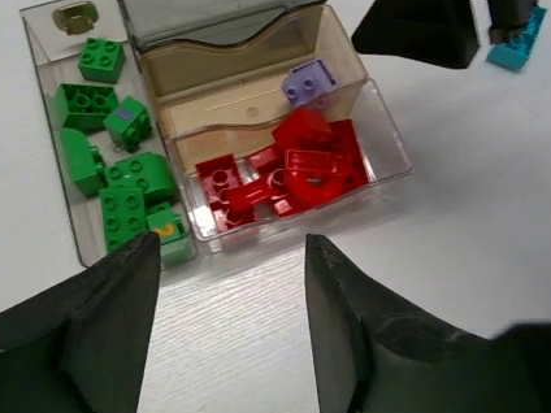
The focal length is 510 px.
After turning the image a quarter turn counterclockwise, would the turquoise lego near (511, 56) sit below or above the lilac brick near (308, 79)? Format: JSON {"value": "above"}
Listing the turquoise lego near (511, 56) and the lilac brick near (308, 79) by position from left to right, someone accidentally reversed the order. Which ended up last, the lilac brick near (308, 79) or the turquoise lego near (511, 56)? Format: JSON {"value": "the lilac brick"}
